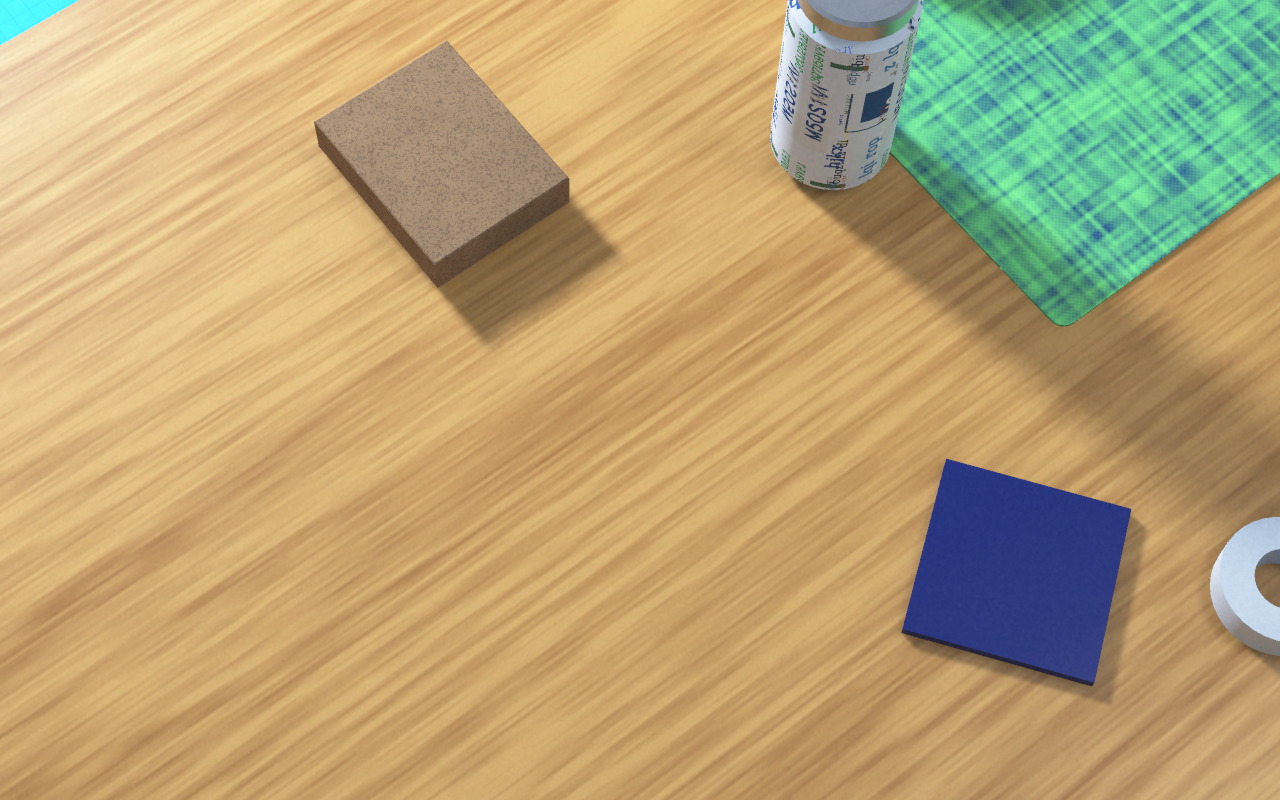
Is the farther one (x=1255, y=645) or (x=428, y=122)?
(x=428, y=122)

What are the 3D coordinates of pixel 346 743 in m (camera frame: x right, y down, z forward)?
(-0.140, 0.164, 1.069)

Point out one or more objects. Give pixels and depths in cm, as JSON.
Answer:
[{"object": "tile", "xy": [1018, 572], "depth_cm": 110.9}]

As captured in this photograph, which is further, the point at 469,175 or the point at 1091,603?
the point at 469,175

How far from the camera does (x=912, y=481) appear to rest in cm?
113.5

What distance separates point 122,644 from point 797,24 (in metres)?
0.448

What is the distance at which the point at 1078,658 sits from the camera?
1.090 meters

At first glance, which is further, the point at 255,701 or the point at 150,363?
the point at 150,363

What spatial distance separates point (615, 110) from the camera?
48.41 inches

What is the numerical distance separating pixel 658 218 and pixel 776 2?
0.157m

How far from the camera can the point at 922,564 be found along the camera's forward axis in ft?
3.640

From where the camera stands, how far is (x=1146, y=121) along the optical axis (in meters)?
1.232

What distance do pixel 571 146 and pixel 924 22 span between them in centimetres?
21.5

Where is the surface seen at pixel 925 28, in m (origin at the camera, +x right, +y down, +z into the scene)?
(0.160, -0.209, 1.256)

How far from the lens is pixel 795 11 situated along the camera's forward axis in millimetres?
1097

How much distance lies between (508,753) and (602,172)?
0.328 metres

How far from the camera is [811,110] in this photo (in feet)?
3.745

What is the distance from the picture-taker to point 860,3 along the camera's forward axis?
3.532 ft
